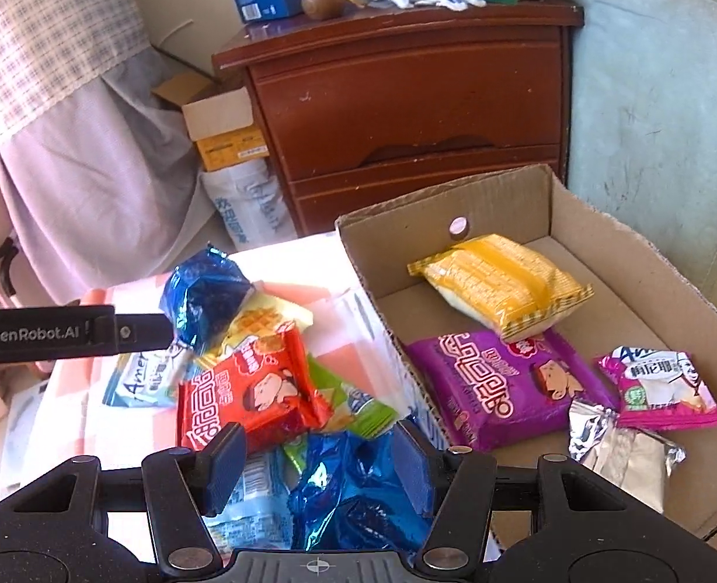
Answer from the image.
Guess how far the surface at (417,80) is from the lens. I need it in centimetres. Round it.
about 53 centimetres
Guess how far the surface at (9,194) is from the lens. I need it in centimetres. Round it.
about 57 centimetres
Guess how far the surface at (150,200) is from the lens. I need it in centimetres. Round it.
about 67 centimetres
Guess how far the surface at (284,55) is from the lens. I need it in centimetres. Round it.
about 48 centimetres
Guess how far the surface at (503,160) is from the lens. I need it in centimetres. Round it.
about 61 centimetres
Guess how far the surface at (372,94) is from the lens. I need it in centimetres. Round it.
about 54 centimetres
